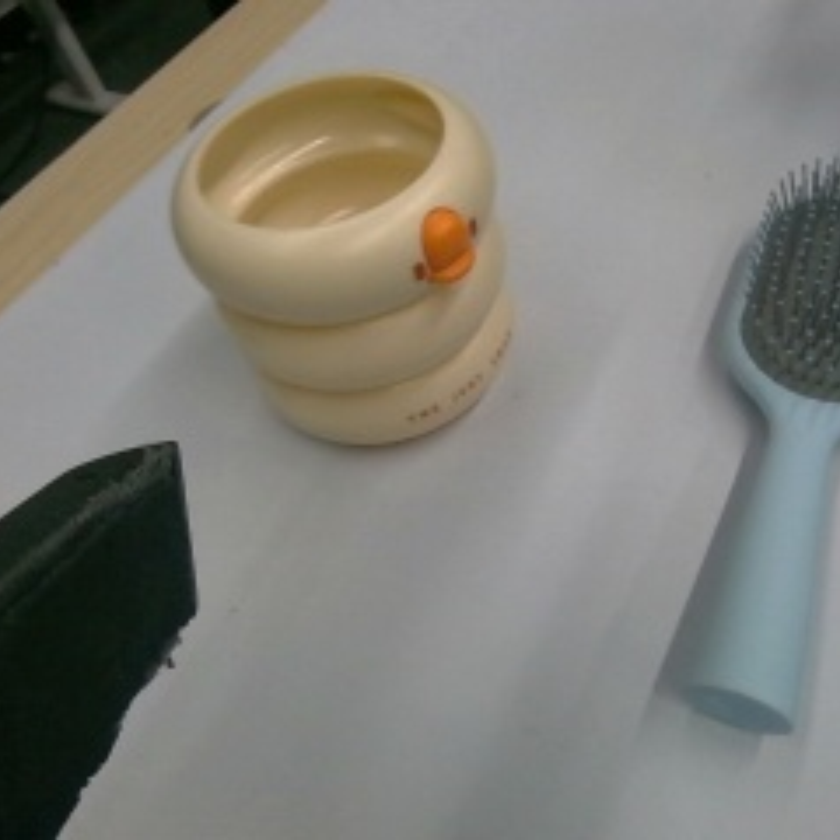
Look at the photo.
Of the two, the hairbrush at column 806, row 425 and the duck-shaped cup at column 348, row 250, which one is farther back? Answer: The hairbrush, it's more distant.
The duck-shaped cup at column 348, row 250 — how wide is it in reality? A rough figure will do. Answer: Something like 10 cm.
